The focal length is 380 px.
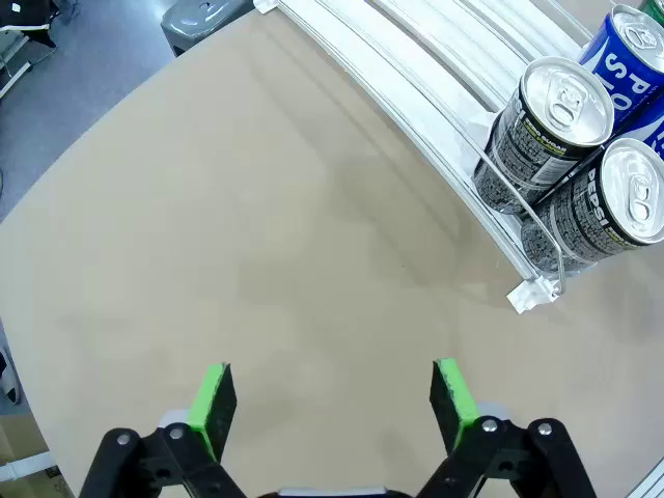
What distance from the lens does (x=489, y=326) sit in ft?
0.815

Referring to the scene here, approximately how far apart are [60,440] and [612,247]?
467 millimetres

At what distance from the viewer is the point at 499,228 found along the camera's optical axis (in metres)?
0.249

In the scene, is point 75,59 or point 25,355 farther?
point 75,59

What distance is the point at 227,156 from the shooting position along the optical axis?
29.6cm

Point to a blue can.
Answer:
(633,52)

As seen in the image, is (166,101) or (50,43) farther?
(50,43)

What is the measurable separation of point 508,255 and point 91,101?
1908 mm

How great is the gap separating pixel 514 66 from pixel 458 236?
0.167 meters

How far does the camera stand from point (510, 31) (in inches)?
11.12

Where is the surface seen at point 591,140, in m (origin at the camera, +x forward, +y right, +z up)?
(0.138, 0.119, 0.051)

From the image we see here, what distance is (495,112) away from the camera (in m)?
0.271

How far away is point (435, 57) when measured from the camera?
11.37 inches

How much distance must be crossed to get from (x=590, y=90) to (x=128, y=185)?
1.165ft

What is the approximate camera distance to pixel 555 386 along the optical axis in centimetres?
23.4

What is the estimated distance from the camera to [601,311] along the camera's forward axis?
23.8cm

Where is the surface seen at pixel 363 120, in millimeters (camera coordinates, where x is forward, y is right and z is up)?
(287, 24, 105)
